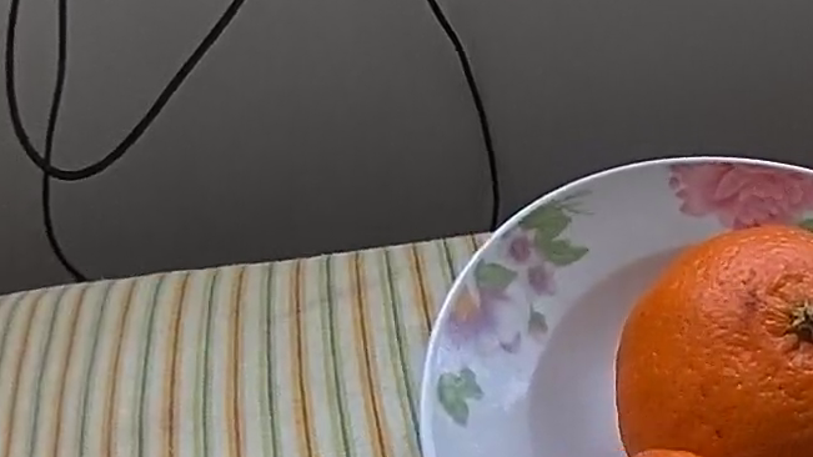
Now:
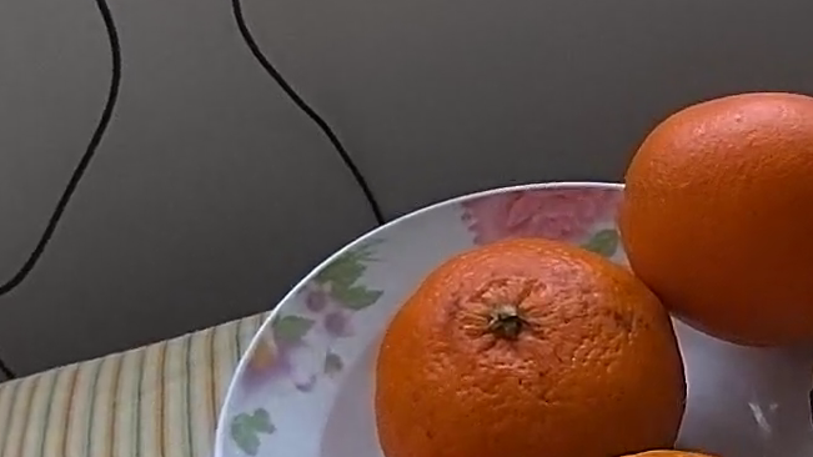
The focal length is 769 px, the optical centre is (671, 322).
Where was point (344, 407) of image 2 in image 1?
[552, 375]
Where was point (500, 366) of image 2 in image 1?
[807, 371]
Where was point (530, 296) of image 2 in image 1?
out of view
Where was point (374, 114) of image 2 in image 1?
[513, 41]
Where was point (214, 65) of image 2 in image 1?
out of view
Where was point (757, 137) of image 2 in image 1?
out of view
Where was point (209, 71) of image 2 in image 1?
out of view
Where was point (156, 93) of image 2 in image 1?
out of view
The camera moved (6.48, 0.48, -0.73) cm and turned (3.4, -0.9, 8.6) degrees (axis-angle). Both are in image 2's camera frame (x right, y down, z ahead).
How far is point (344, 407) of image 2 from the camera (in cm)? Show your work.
Same point in image 1: (552, 375)
Lens distortion: too large to triangulate
Depth by eye ≈ 19.4 cm
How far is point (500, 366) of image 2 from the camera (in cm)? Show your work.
Same point in image 1: (807, 371)
Lens distortion: small
Without the rotation = (807, 371) rotated by (-3.4, 0.9, -8.6) degrees = (829, 395)
Shift in x = 829 - 500 = 329 px
Pixels from centre = 829 - 671 = 158 px
Depth = (focal length · move right - pixels from centre · move ahead) / shift = (769 · 6.48 - 158 · (-0.73)) / 329 = (4983.12 - (-115.34)) / 329 = 5098.46 / 329 = 15.5 cm
